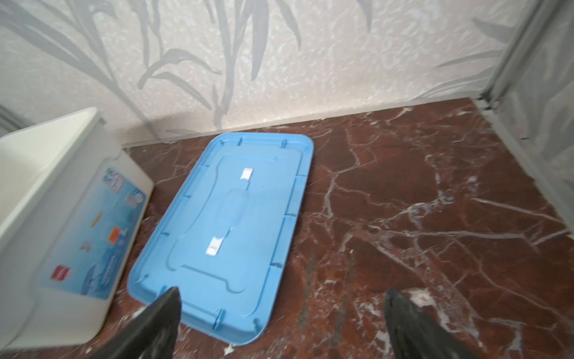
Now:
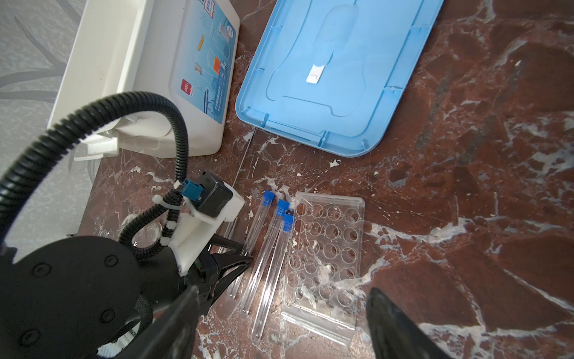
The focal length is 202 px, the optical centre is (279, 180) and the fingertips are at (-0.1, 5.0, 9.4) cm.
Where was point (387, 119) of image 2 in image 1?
[273, 296]
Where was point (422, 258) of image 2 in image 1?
out of view
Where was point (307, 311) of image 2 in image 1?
out of view
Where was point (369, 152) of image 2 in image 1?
[260, 335]
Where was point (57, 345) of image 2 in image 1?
out of view
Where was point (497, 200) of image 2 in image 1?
out of view
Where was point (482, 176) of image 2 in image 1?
[349, 358]
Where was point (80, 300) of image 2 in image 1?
out of view
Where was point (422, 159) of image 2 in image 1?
[304, 341]
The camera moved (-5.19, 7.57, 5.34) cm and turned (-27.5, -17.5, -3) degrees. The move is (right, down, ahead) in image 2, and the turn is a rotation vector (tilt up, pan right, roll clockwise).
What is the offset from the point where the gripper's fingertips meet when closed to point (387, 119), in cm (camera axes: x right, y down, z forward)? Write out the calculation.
Match in image 1: (273, 296)
Lens distortion: small, but non-square pixels can throw off triangulation
Depth ≈ 23.0 cm
Right of the camera ≈ 12.4 cm
Down from the camera ≈ -6.5 cm
From the fingertips = (right, down, depth) − fingertips = (12.4, -6.5, 23.0) − (-0.1, 5.0, 9.4) = (12.5, -11.5, 13.6) cm
Between the fingers? no
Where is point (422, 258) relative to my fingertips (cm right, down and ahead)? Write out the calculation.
Match in image 1: out of view, so can't triangulate
Depth ≈ 20.3 cm
Right of the camera ≈ 14.4 cm
Down from the camera ≈ 7.4 cm
From the fingertips = (right, down, depth) − fingertips = (14.4, 7.4, 20.3) − (-0.1, 5.0, 9.4) = (14.5, 2.4, 10.9) cm
Between the fingers? no
